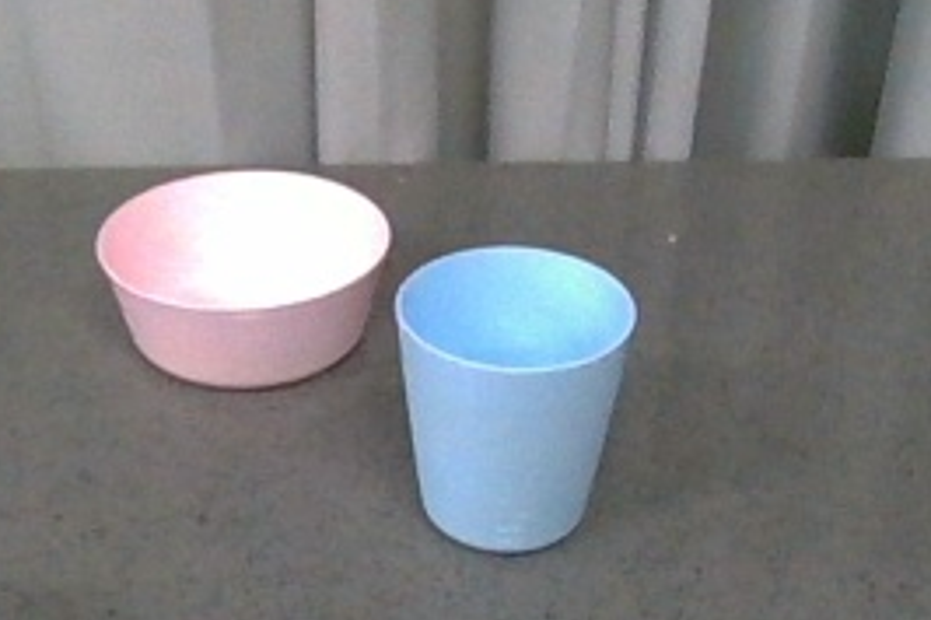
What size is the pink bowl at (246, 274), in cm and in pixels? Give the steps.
Actual size ≈ 11.3 cm
Edges: (110, 280), (376, 280)
Size in the image = 376 − 110 = 266 px
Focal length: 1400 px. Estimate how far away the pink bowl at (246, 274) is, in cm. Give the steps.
Distance = focal length × actual size / size in the image = 1400 × 11.3 / 266 = 59.5 cm
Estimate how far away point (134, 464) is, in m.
0.519
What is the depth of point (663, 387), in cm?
56.0
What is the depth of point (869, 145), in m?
0.781
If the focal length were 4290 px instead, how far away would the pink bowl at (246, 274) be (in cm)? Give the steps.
Distance = focal length × actual size / size in the image = 4290 × 11.3 / 266 = 182.2 cm
